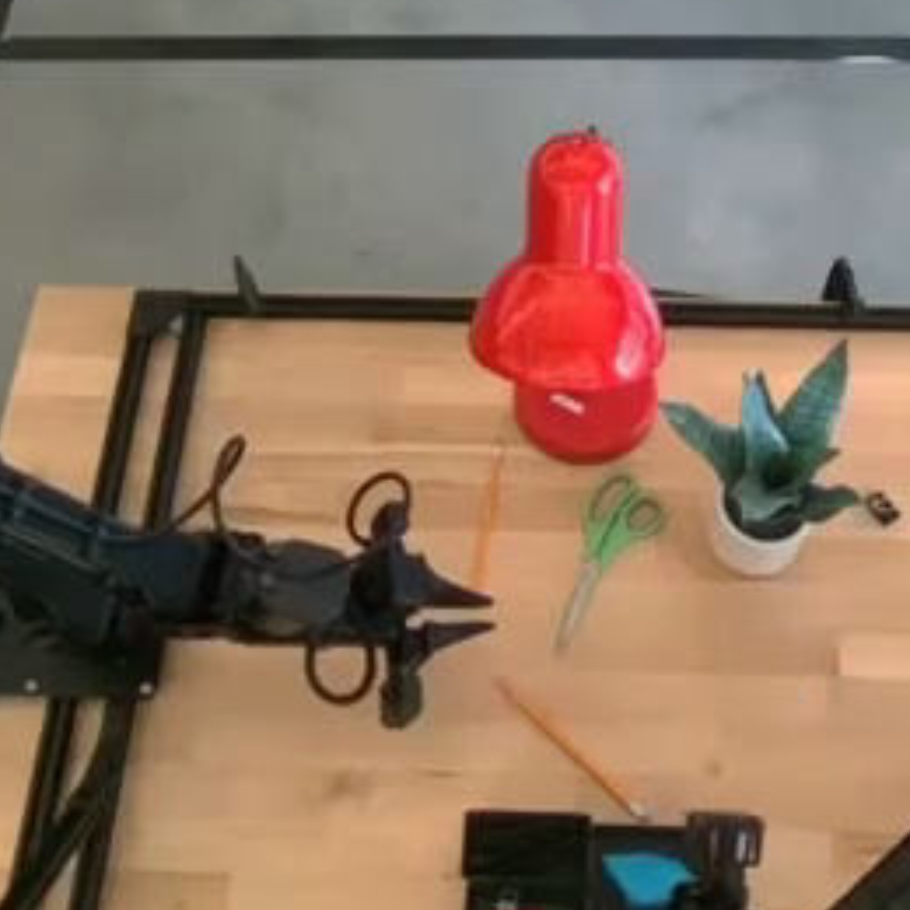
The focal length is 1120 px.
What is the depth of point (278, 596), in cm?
78.2
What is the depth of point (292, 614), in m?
0.780
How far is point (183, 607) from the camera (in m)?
0.820
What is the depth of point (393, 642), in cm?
90.0
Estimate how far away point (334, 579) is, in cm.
80.1
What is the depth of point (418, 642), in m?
0.893
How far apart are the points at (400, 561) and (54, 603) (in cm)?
28.7
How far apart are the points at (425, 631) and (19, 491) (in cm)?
31.6
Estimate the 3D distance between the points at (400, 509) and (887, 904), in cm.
48.7
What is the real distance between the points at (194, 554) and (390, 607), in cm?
15.2
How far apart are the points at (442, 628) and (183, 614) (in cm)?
20.3
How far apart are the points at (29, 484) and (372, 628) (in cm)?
26.7
